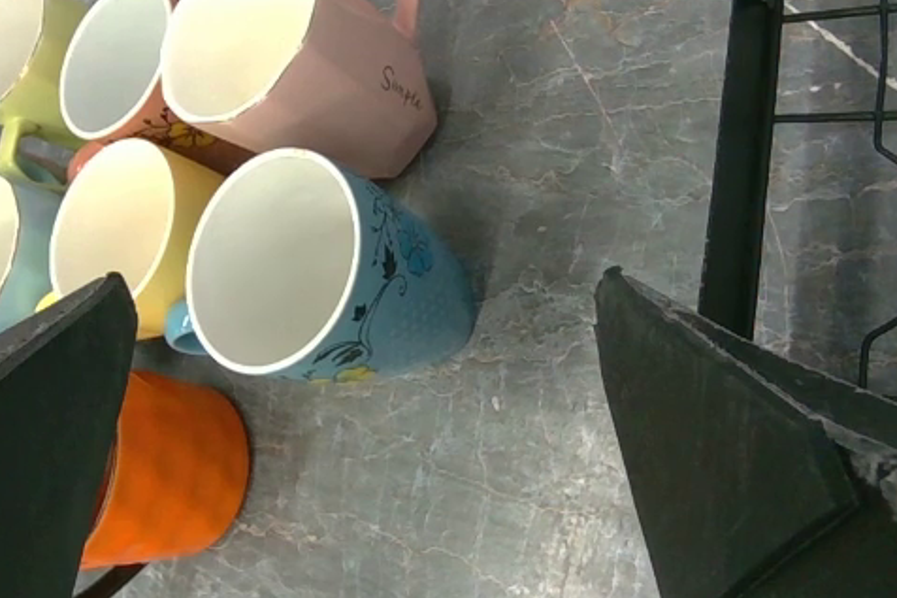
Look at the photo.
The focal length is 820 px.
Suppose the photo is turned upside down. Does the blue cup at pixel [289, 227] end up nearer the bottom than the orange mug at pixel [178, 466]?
yes

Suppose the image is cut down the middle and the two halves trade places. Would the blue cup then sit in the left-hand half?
no

